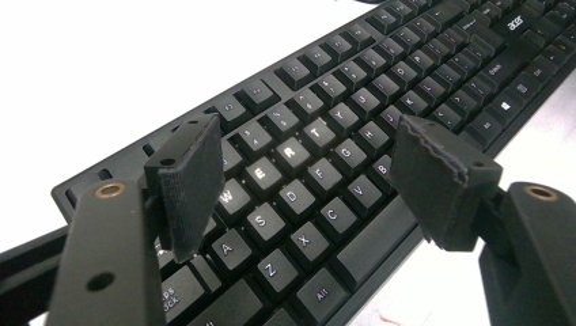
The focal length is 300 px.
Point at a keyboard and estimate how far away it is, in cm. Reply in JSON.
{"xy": [461, 63], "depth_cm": 19.9}
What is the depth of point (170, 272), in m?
0.122
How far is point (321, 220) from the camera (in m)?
0.140
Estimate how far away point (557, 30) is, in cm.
23.2
